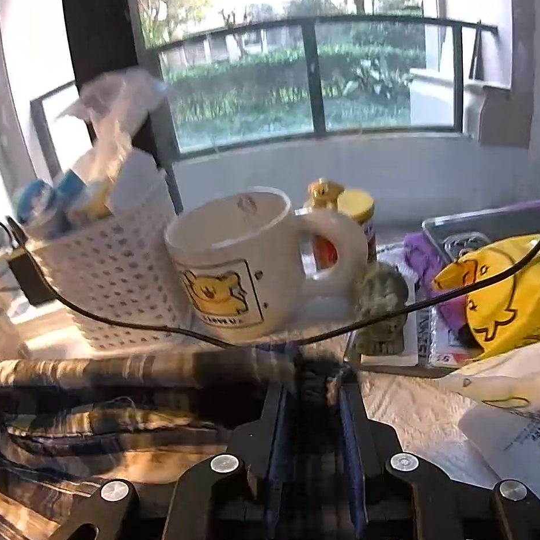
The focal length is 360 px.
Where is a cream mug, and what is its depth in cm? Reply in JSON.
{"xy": [234, 250], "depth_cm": 22.0}
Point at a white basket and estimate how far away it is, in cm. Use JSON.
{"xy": [115, 268], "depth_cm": 21.2}
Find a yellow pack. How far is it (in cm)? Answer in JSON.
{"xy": [515, 312], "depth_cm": 15.1}
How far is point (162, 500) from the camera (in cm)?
6.7
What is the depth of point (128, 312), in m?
0.233
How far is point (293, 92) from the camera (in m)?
1.493
